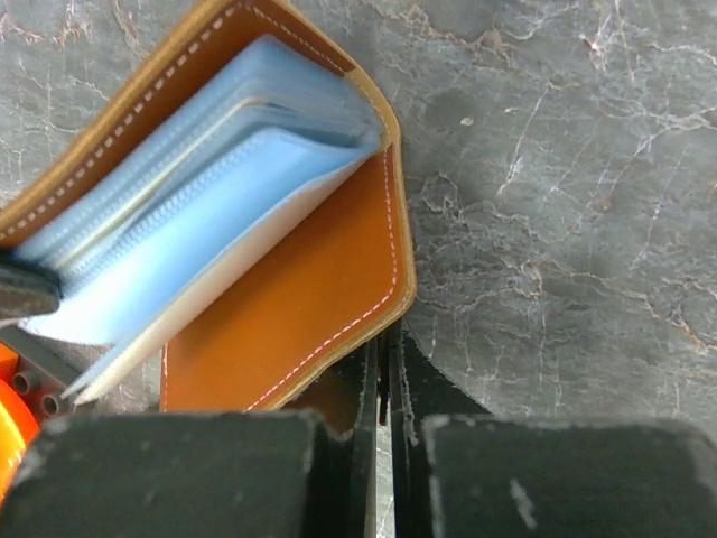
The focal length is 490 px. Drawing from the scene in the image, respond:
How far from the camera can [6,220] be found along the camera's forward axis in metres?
0.099

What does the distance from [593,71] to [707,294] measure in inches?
2.62

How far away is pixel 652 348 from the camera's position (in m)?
0.128

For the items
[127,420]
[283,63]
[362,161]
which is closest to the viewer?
[127,420]

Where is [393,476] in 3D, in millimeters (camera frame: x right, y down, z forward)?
(4, 21, 49)

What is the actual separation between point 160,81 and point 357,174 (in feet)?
0.165

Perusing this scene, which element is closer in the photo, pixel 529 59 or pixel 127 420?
pixel 127 420

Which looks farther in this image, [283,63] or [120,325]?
[120,325]

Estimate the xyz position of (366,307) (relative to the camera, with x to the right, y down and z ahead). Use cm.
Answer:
(0.2, 0.8, 9.8)

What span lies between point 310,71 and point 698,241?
0.106 m

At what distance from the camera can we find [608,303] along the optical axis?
0.130 m

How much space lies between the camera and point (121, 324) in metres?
0.118

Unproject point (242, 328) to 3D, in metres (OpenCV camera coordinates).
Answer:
(-0.030, 0.015, 0.127)

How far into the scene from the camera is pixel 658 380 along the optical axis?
128 millimetres

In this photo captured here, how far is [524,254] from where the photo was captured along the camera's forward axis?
0.448 ft

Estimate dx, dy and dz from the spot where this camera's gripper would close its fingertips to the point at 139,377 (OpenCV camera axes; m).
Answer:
(-0.093, 0.025, 0.044)

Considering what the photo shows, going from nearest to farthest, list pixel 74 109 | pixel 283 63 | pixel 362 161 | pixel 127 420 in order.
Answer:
pixel 127 420
pixel 283 63
pixel 362 161
pixel 74 109

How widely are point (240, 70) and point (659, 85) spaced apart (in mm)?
105

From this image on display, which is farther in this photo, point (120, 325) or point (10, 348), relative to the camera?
point (10, 348)

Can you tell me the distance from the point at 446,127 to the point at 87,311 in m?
0.105

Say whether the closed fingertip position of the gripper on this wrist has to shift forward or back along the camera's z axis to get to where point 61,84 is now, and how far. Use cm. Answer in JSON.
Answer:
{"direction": "forward", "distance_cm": 3.9}

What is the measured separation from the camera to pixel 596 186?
128mm

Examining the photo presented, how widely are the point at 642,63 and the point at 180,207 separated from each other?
118mm

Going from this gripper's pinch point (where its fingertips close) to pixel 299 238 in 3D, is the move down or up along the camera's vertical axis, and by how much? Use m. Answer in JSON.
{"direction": "up", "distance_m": 0.025}

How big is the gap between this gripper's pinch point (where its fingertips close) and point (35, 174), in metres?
0.155

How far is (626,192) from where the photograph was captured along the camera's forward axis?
0.411 feet

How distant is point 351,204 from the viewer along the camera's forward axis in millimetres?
116
